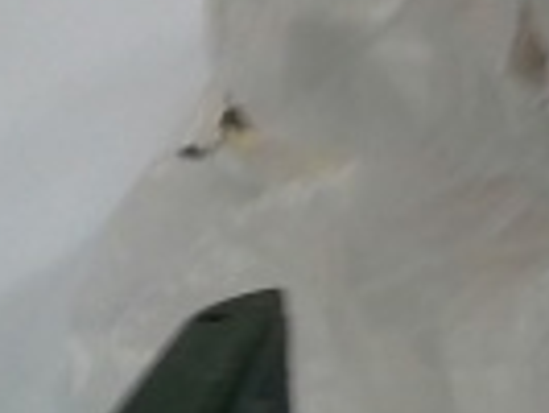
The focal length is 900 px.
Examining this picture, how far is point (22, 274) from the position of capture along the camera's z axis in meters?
0.259

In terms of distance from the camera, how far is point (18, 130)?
30.7cm

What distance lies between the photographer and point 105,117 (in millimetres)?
314

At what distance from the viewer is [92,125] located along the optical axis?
0.310 m

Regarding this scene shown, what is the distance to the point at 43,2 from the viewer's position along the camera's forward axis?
0.366 m

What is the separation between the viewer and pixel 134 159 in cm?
29.9

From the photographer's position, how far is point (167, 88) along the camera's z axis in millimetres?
328

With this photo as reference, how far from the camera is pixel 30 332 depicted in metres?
0.244
